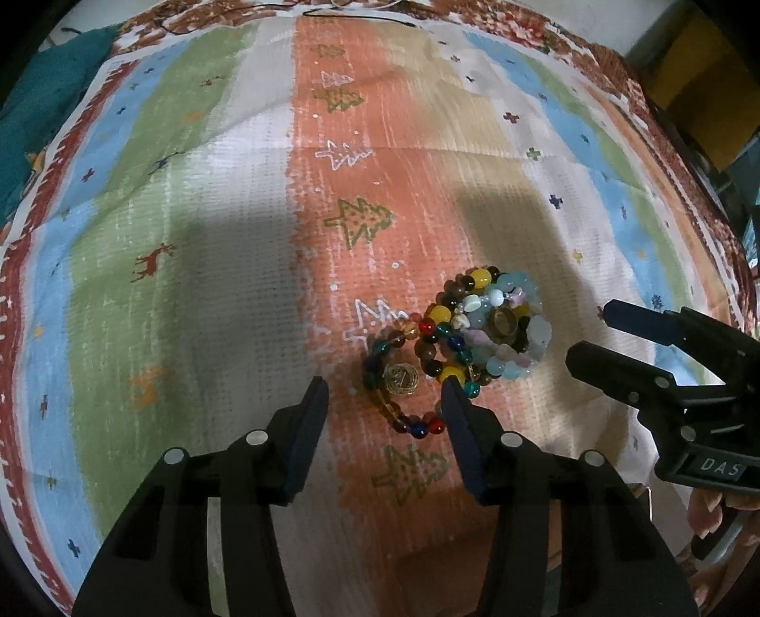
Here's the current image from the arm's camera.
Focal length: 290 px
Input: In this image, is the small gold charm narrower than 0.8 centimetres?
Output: nope
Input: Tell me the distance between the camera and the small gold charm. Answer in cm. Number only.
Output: 15.4
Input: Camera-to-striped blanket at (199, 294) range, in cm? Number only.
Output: 14.5
